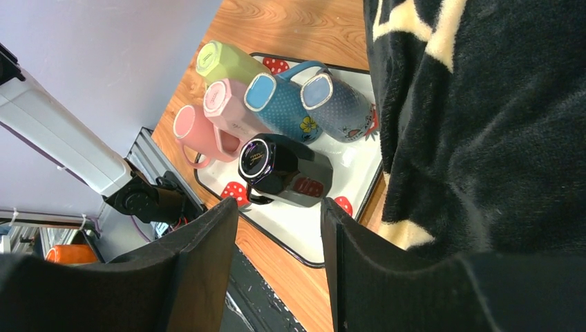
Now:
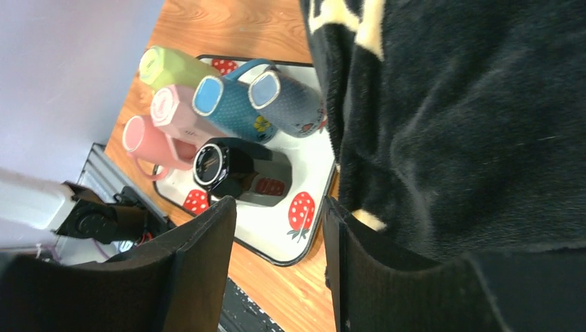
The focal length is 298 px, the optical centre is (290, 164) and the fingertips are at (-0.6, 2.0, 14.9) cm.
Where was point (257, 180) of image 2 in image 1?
[296, 179]
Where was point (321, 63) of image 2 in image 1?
[380, 71]
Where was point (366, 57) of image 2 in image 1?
[435, 68]
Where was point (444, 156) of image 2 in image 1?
[514, 175]
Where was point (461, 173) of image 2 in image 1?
[533, 194]
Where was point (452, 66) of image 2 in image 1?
[533, 83]
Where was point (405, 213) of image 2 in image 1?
[459, 229]
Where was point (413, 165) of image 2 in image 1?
[475, 181]
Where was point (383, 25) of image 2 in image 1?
[457, 37]
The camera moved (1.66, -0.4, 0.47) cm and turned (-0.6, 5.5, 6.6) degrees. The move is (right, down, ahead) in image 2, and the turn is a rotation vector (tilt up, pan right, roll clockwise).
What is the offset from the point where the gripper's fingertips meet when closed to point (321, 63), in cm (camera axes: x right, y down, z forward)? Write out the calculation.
Same point in image 1: (380, 71)
Lens distortion: small
With the camera's turn undone = (380, 71) rotated by (0.6, -5.5, -6.6) degrees = (339, 62)
Parallax in x = 339 - 321 = 18 px
Pixels from centre = 339 - 290 = 49 px
Depth = (focal length * move right - pixels from centre * move ahead) / parallax = (298 * 1.66 - 49 * 0.47) / 18 = (494.68 - 23.03) / 18 = 471.65 / 18 = 26.2 cm
Right of the camera = (x - centre x) * depth / focal length = (321 - 290) * 26.2 / 298 = 2.7 cm
Down from the camera = (y - centre y) * depth / focal length = (63 - 164) * 26.2 / 298 = -8.9 cm
From the fingertips = (right, down, depth) - fingertips = (2.7, -8.9, 26.2) - (-0.6, 2.0, 14.9) = (3.3, -10.9, 11.3) cm
Between the fingers? no
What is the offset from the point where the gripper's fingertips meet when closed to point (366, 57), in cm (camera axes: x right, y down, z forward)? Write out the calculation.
Same point in image 1: (435, 68)
Lens distortion: small
With the camera's turn undone = (435, 68) rotated by (0.6, -5.5, -6.6) degrees = (390, 54)
Parallax in x = 390 - 366 = 24 px
Pixels from centre = 390 - 290 = 100 px
Depth = (focal length * move right - pixels from centre * move ahead) / parallax = (298 * 1.66 - 100 * 0.47) / 24 = (494.68 - 47) / 24 = 447.68 / 24 = 18.7 cm
Right of the camera = (x - centre x) * depth / focal length = (366 - 290) * 18.7 / 298 = 4.8 cm
Down from the camera = (y - centre y) * depth / focal length = (57 - 164) * 18.7 / 298 = -6.7 cm
From the fingertips = (right, down, depth) - fingertips = (4.8, -6.7, 18.7) - (-0.6, 2.0, 14.9) = (5.4, -8.7, 3.8) cm
Between the fingers? no
